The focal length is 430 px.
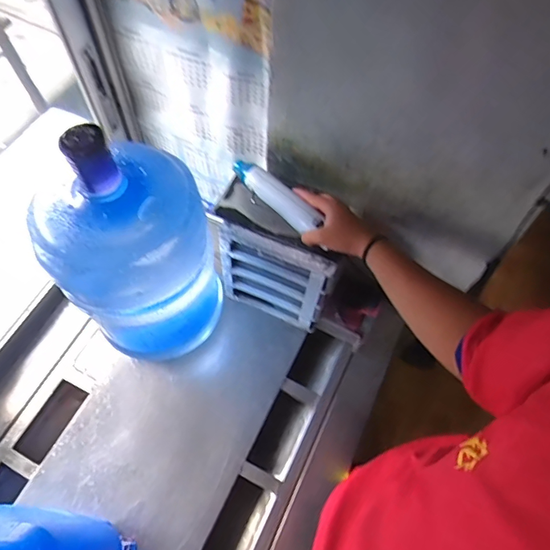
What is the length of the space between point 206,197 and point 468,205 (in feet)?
2.11

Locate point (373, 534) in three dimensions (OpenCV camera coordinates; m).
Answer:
(0.096, 0.253, 0.417)

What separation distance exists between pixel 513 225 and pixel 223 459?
64.8cm

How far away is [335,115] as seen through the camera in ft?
2.14

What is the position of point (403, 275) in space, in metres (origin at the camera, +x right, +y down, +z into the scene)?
(0.175, 0.000, 0.586)

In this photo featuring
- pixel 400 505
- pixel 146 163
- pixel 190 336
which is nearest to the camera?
pixel 400 505

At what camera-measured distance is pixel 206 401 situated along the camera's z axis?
87.0 cm

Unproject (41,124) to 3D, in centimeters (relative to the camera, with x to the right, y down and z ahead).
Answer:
(-68.7, -44.2, 126.3)

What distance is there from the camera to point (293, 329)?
962mm

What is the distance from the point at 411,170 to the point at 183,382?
59.7cm

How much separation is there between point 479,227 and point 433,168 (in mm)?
131

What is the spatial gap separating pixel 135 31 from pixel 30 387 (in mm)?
720

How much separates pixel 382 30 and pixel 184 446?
75.4 cm

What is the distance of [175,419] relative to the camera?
2.765ft

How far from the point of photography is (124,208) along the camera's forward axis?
586 millimetres

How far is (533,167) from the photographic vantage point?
1.909ft

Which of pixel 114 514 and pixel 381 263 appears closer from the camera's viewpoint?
pixel 381 263

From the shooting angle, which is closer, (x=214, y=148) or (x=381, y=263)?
(x=381, y=263)

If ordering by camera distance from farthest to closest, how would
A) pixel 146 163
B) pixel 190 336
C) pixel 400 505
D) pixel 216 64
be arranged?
pixel 190 336, pixel 216 64, pixel 146 163, pixel 400 505

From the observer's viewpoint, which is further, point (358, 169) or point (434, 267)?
point (434, 267)

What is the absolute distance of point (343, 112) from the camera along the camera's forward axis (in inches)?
25.21

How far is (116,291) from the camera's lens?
0.61 meters

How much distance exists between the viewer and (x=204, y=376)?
895mm
